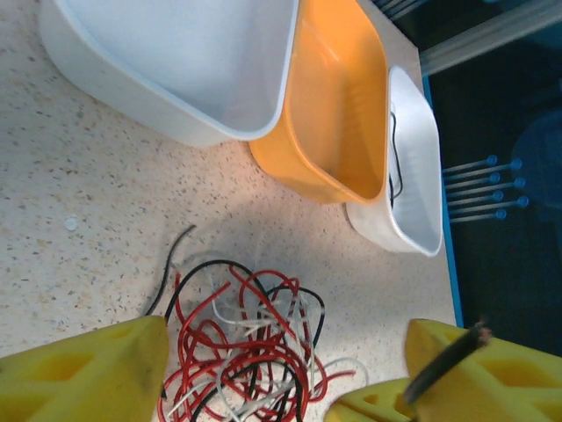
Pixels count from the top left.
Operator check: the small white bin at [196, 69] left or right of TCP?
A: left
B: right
A: left
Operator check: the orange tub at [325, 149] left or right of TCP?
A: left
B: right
B: right
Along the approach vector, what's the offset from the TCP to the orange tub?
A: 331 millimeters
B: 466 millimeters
A: 331 millimeters
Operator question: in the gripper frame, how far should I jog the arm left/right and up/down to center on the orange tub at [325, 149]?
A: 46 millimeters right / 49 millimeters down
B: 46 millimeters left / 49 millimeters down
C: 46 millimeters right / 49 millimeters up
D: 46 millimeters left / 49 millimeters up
A: 46 millimeters right / 49 millimeters down
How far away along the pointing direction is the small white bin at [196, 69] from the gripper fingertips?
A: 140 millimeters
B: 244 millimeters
B: 244 millimeters
